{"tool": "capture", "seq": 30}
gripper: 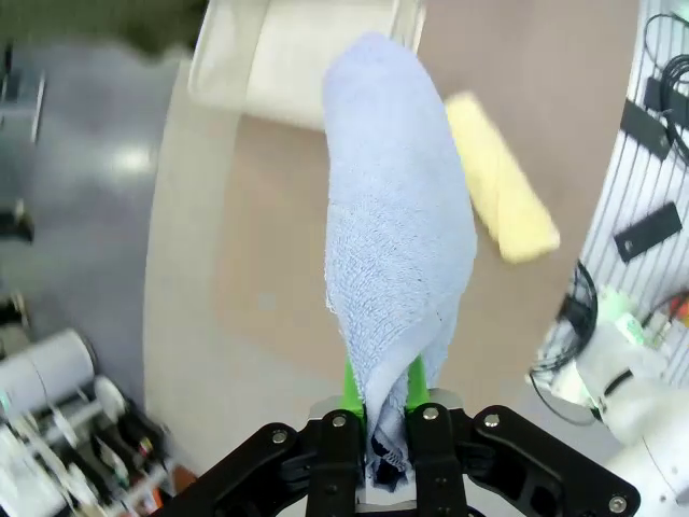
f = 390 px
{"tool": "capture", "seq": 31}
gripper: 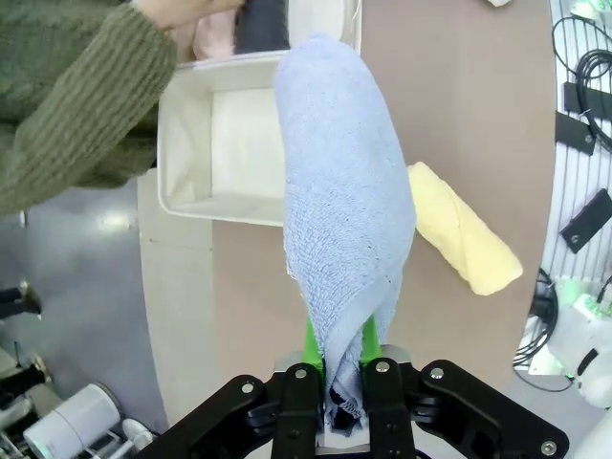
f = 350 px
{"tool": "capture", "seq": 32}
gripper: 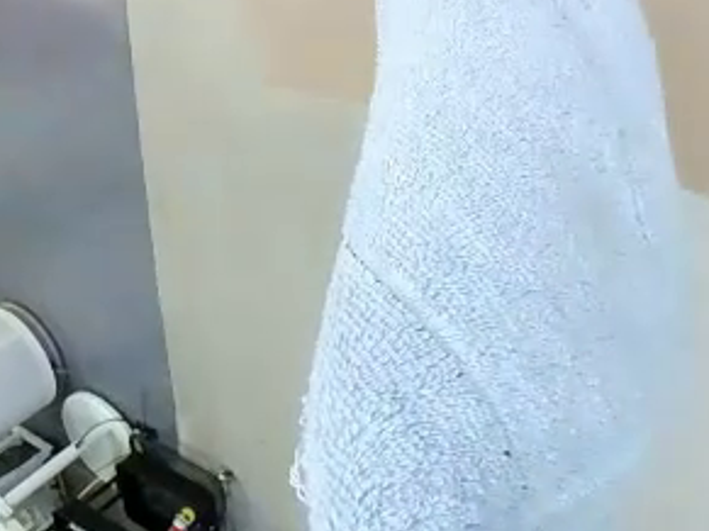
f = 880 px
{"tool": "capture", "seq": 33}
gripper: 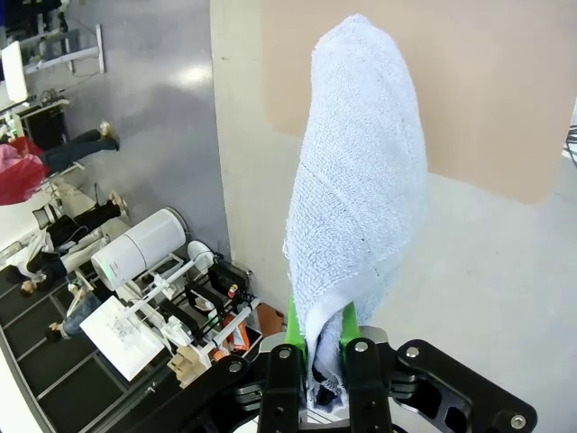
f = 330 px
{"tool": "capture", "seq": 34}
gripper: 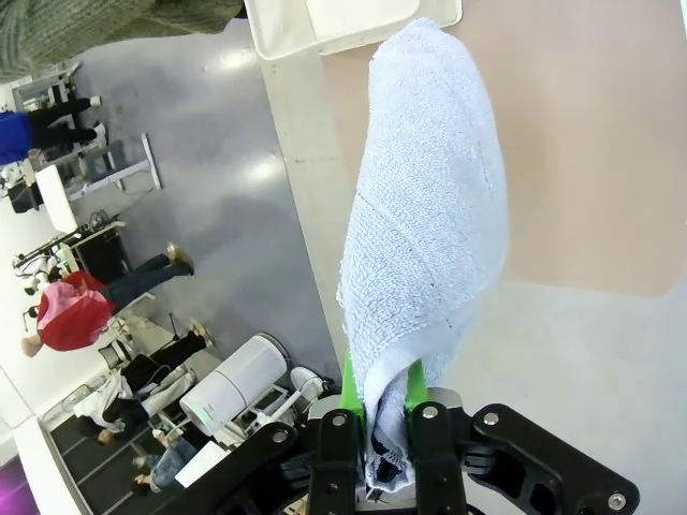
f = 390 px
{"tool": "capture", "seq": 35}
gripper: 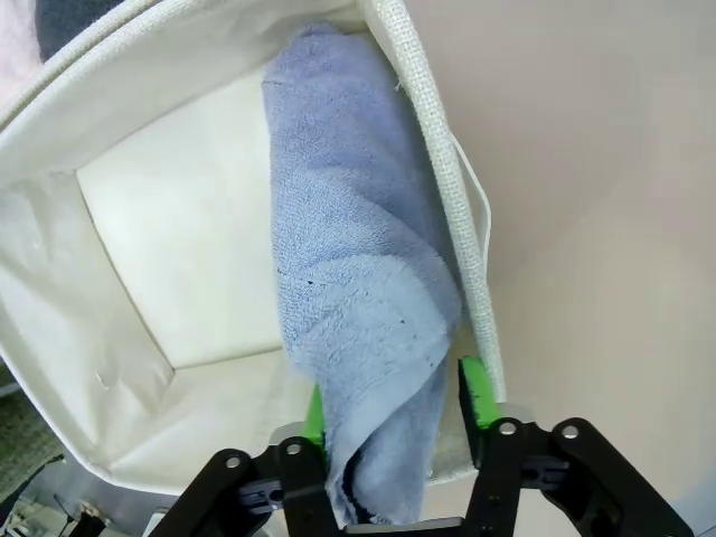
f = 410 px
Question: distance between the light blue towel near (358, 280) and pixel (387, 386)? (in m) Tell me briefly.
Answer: Somewhere around 0.04 m.

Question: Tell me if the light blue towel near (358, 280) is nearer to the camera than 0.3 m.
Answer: yes

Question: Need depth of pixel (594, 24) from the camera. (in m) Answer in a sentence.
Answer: The camera is 0.19 m from pixel (594, 24).

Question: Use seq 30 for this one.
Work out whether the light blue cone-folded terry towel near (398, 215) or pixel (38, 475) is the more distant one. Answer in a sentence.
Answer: Pixel (38, 475) is further.

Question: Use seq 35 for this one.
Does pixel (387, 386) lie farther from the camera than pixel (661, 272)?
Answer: no

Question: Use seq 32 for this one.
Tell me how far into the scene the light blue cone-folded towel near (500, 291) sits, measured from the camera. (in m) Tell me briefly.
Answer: Roughly 0.15 m.

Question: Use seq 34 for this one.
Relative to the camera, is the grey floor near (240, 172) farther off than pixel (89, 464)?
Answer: no

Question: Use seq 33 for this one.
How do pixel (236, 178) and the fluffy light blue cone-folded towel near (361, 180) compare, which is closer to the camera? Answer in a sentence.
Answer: I'd say the fluffy light blue cone-folded towel near (361, 180).

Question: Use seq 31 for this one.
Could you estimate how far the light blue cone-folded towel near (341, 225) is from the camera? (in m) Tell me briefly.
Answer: 0.14 m.

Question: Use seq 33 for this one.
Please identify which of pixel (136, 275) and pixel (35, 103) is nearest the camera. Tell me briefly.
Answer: pixel (136, 275)

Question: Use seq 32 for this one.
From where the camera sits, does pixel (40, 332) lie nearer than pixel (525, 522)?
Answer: no

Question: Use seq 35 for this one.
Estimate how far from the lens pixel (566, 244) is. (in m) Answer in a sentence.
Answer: It's roughly 0.26 m from the lens.

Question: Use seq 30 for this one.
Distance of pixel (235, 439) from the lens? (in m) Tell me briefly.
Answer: 2.08 m from the camera.

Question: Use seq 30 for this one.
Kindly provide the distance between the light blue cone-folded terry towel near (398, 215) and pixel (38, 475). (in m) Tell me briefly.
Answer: approx 2.77 m

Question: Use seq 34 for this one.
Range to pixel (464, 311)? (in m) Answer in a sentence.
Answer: The depth is 0.15 m.

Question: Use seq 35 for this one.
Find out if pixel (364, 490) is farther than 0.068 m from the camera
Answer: yes

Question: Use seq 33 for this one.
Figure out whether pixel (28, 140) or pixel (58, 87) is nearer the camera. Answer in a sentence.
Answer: Pixel (28, 140) is closer.

